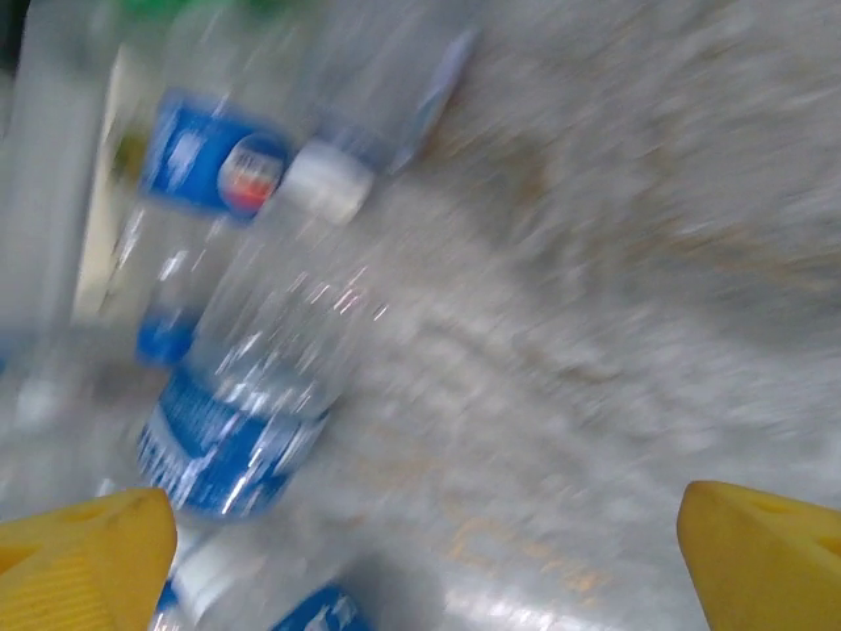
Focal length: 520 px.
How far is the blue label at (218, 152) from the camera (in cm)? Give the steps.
True size ≈ 4.3 cm
Edge pixels: (196, 210), (234, 111)
Size in the image = √((234 − 196)² + (210 − 111)²) = 106 px
Distance from the camera = focal length × true size ÷ size in the image = 520 × 4.3 ÷ 106 = 21.1 cm
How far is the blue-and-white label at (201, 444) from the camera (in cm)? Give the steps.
True size ≈ 5.8 cm
Edge pixels: (146, 426), (292, 474)
Size in the image = √((292 − 146)² + (474 − 426)²) = 154 px
Distance from the camera = focal length × true size ÷ size in the image = 520 × 5.8 ÷ 154 = 19.6 cm
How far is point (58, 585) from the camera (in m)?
0.065
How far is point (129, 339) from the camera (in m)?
0.252
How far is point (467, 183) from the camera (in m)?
0.223
